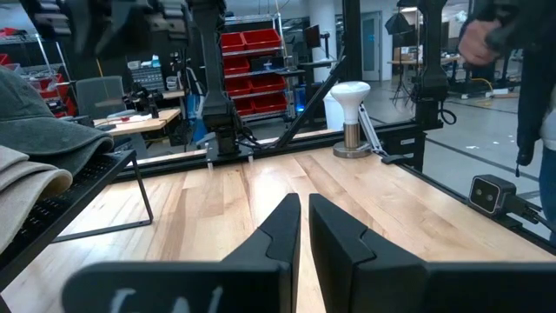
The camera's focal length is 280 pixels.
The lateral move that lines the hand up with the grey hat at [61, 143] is 28.0 cm to the left.
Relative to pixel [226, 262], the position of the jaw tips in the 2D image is higher.
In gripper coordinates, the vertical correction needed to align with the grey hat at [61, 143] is 4.3 cm down.
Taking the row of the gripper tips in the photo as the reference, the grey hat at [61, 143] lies above it.
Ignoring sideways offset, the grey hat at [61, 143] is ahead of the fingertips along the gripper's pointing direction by 23.0 cm.
